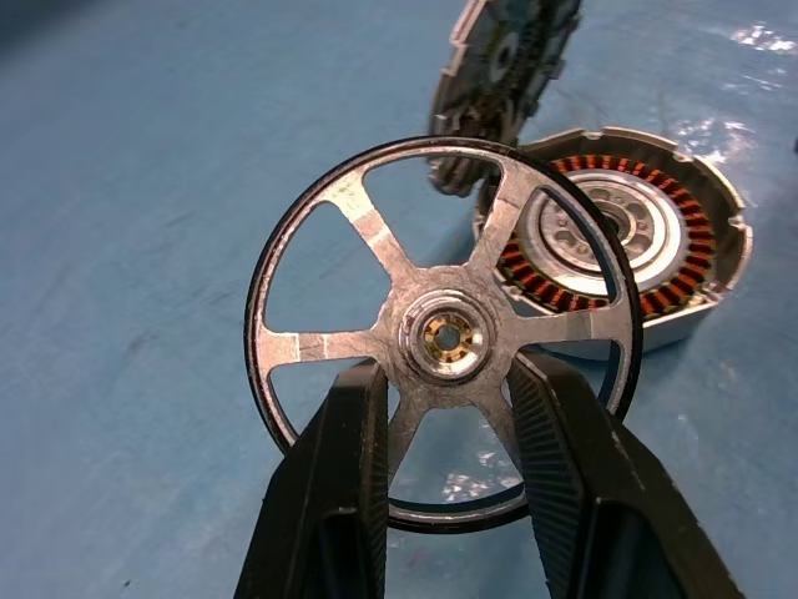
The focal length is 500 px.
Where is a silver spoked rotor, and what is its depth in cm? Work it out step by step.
Position in the image: (447, 333)
Opposite edges: (246, 329), (632, 279)
Size in the image = √((632 − 246)² + (329 − 279)²) = 389 px
Real size ≈ 7.8 cm
Depth = focal length × real size ÷ size in the image = 500 × 7.8 ÷ 389 = 10.0 cm
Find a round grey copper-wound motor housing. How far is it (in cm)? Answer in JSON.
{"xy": [671, 209], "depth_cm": 17.5}
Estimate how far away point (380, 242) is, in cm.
10.0
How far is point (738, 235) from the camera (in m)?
0.163
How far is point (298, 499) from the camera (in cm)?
6.3
